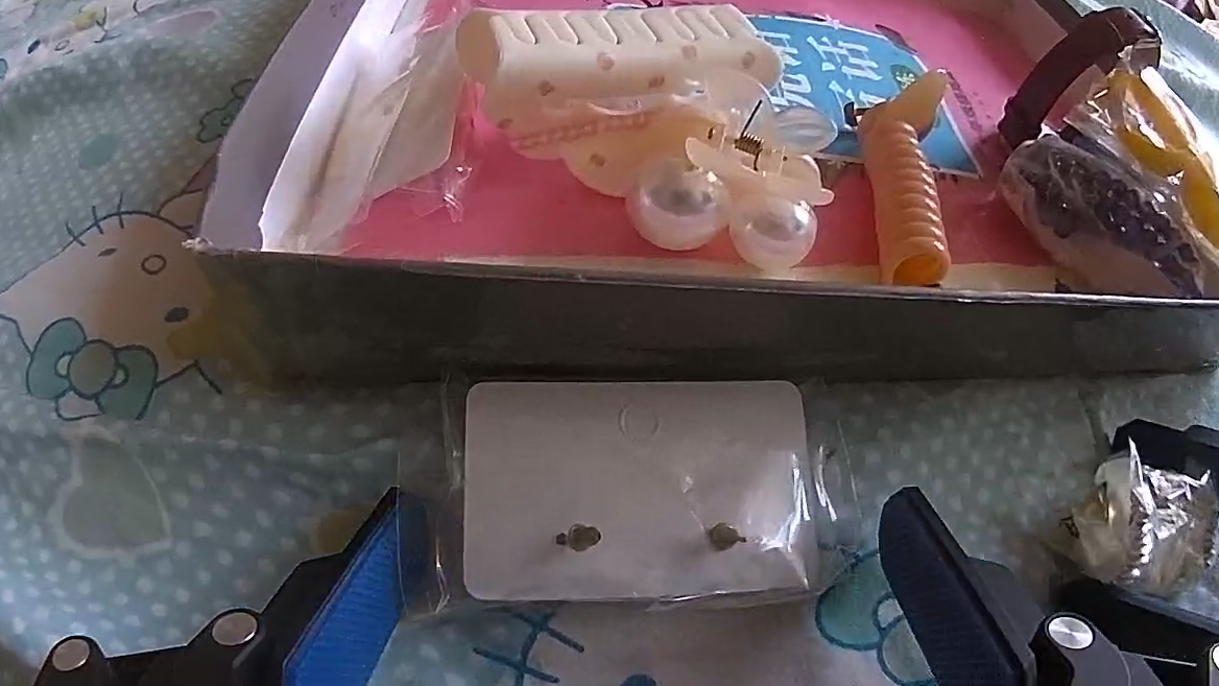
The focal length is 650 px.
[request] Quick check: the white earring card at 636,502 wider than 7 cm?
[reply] Nope
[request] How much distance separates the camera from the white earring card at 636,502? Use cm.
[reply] 10.9 cm
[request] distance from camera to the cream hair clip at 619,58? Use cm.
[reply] 12.6 cm
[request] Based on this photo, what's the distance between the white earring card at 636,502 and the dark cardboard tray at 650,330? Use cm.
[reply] 3.0 cm
